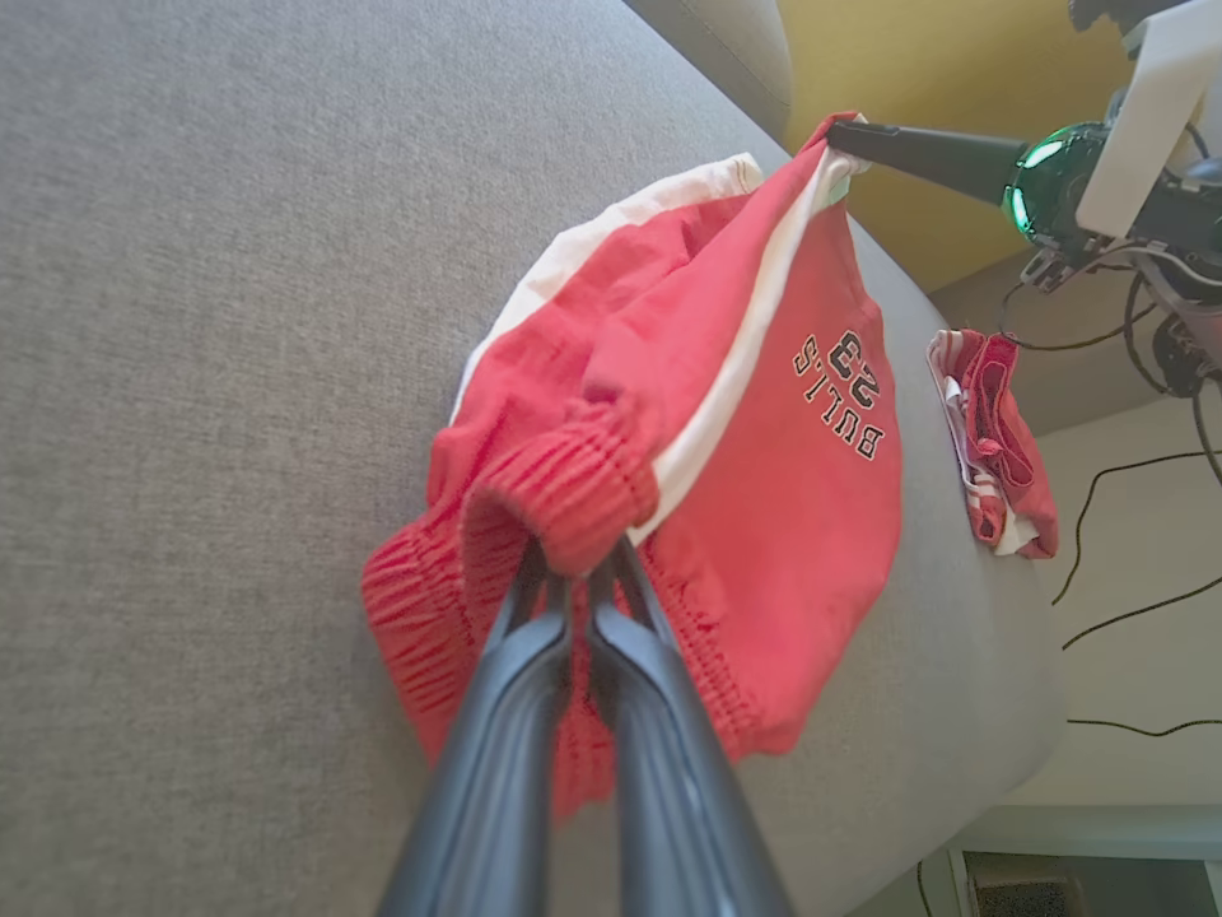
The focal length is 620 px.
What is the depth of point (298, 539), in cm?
12.8
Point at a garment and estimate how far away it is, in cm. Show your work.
Position in the image: (992, 460)
Edge pixels: (966, 328), (1021, 555)
Apparent span = sqrt((1021 - 966)^2 + (555 - 328)^2) = 234 px
Actual span: about 18.5 cm
Depth = focal length * actual span / apparent span = 620 * 18.5 / 234 = 49.0 cm
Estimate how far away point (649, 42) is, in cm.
33.7
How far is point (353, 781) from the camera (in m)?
0.126
